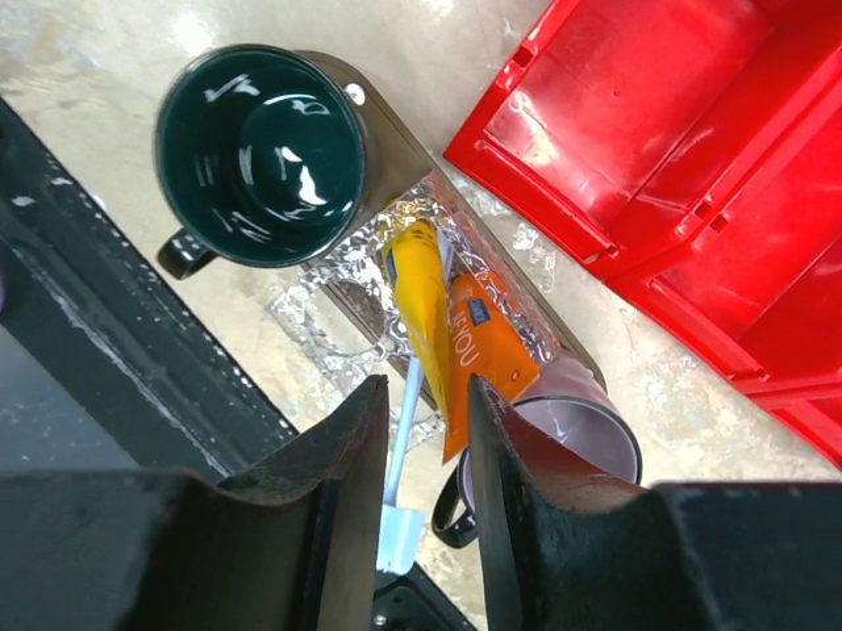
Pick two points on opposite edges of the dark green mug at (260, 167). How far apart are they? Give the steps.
True size ≈ 8.7 cm
Edge pixels: (260, 46), (260, 267)
Size in pixels = 267 - 46 = 221 px
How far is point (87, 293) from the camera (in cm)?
34.4
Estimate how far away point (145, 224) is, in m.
0.33
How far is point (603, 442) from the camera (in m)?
0.28
